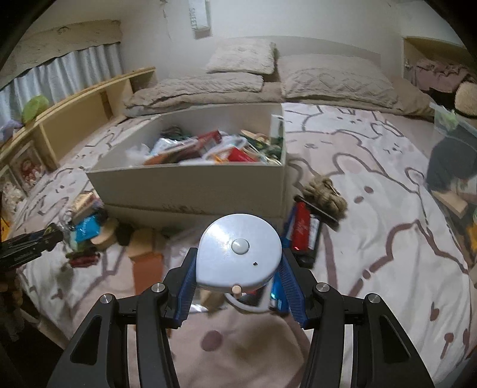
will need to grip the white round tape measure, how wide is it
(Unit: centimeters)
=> 4.9 cm
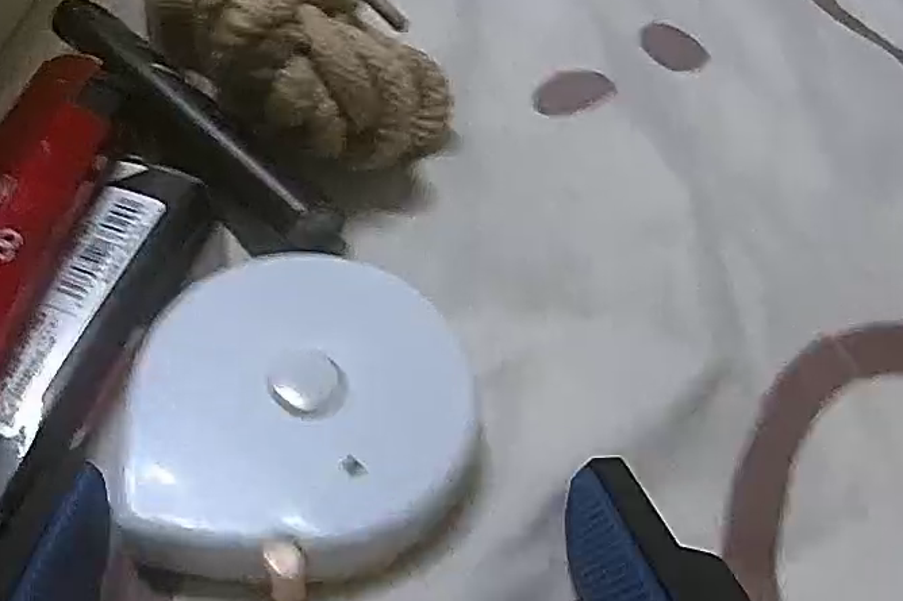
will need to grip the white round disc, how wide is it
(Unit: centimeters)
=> 5.1 cm
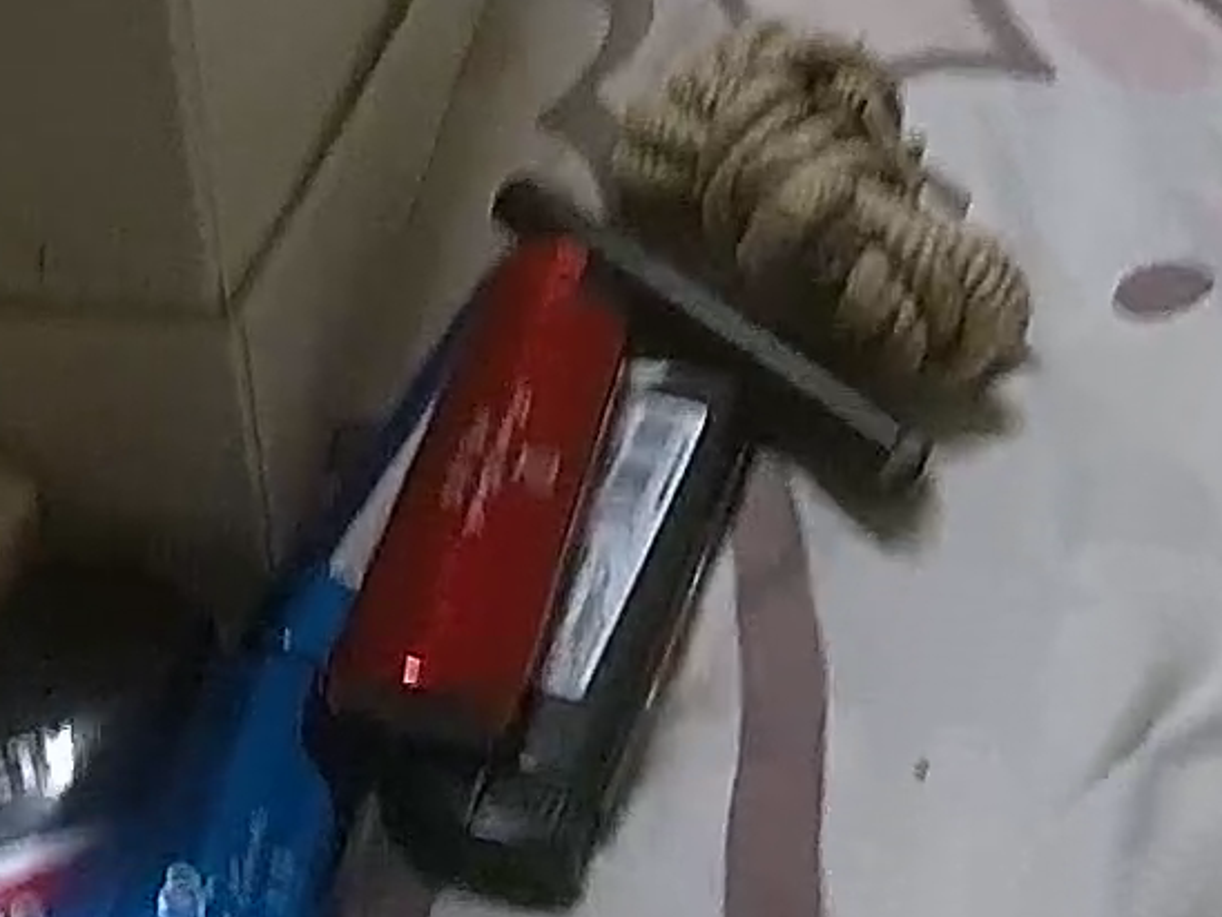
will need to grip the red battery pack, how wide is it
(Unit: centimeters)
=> 2.3 cm
